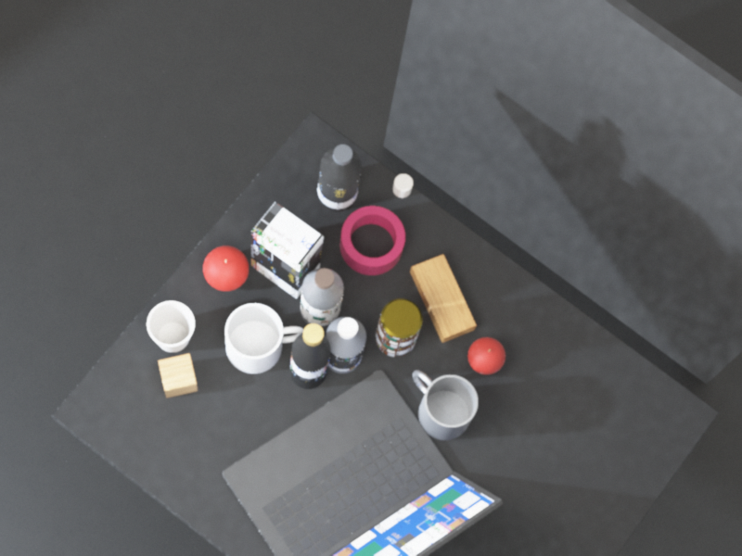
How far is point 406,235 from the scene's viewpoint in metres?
2.823

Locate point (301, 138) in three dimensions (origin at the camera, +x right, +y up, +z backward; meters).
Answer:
(-0.117, 0.236, -2.862)

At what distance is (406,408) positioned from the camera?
2.723m

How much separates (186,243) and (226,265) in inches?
36.30

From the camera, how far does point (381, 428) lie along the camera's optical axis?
2.710 meters

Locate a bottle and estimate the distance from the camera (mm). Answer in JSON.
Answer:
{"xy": [339, 178], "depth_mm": 2697}

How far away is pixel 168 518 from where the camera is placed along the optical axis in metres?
3.444

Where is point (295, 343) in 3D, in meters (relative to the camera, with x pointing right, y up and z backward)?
(-0.116, -0.100, -2.600)

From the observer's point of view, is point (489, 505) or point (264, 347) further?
point (264, 347)

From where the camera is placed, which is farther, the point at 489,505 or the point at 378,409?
the point at 378,409

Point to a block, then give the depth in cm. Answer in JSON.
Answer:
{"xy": [177, 375], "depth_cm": 267.3}

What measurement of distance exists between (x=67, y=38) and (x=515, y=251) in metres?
1.095

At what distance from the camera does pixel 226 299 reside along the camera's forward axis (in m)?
2.769

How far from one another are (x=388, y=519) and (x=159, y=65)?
4.801 ft

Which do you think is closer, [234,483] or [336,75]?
[234,483]

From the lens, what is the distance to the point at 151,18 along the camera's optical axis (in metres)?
3.772

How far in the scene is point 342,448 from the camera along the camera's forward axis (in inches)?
106.14

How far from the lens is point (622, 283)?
3.461 meters

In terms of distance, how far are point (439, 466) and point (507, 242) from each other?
3.482ft
